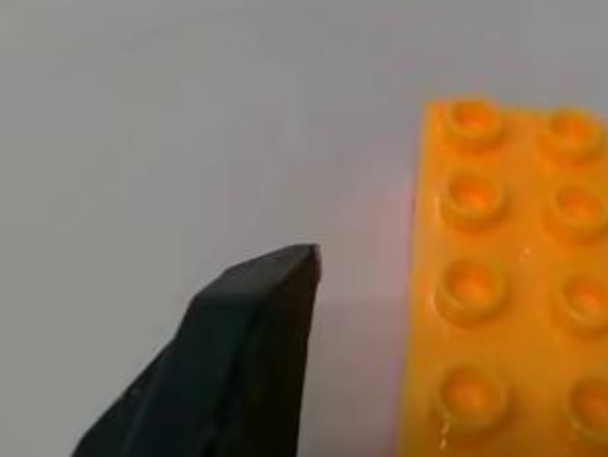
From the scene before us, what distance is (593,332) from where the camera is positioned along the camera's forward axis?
100 mm

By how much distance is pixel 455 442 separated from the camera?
0.094 m

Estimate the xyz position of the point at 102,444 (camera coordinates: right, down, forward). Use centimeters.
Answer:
(-1.6, 1.7, 6.6)

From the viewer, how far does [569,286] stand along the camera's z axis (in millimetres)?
105

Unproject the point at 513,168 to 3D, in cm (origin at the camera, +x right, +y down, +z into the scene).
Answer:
(3.3, -0.9, 12.2)

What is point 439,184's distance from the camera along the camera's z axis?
118 millimetres

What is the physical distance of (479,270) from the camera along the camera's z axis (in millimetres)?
108

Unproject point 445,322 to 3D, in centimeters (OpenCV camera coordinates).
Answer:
(1.9, 1.3, 10.4)

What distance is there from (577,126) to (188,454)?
0.294ft

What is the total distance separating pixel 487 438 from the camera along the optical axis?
0.094 meters

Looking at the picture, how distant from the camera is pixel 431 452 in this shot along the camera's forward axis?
0.308ft

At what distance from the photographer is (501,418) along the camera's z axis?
0.093m

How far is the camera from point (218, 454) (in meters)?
0.064
